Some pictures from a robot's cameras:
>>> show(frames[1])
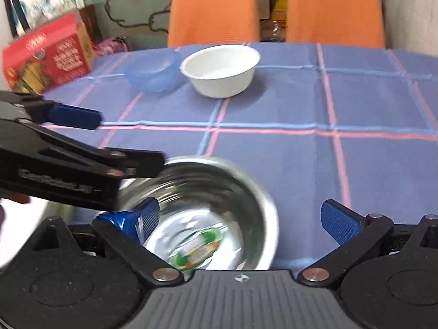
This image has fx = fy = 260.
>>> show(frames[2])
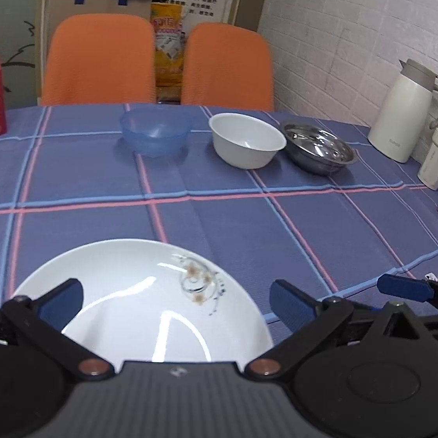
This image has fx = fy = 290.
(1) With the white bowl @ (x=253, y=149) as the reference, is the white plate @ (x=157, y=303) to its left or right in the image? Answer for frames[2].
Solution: left
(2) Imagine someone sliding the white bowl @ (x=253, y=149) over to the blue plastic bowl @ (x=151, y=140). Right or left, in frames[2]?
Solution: left
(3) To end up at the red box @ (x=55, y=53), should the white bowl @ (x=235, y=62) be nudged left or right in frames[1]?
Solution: left
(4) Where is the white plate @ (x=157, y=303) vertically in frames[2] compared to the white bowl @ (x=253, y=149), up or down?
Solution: down
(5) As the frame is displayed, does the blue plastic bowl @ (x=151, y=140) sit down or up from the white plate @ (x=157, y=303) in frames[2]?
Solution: up
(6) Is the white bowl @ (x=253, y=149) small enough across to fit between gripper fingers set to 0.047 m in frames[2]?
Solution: no
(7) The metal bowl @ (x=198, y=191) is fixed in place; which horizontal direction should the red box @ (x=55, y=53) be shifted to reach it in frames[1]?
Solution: right
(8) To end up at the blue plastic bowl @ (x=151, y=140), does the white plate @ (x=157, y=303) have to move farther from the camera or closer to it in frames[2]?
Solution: farther
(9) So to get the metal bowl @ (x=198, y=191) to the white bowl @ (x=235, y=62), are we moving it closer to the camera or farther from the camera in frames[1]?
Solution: farther
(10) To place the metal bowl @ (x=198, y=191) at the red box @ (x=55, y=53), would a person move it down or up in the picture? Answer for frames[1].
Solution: up
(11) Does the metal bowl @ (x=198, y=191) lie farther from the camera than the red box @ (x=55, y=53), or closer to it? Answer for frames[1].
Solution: closer
